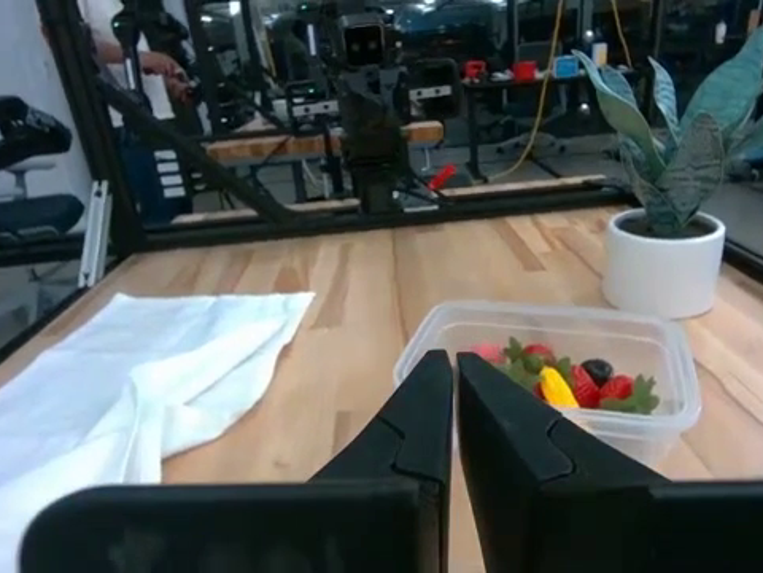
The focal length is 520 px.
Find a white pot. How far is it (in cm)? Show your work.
Pixel: (660, 280)
Edge pixels: (607, 259), (719, 268)
Apparent size = √((719 − 607)² + (268 − 259)²) = 112 px
Actual size ≈ 9.8 cm
Depth = focal length × actual size ÷ apparent size = 520 × 9.8 ÷ 112 = 45.5 cm
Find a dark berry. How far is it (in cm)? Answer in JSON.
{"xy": [600, 368], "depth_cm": 36.1}
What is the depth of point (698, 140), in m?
0.412
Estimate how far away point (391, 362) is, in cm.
42.8
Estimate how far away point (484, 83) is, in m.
4.425
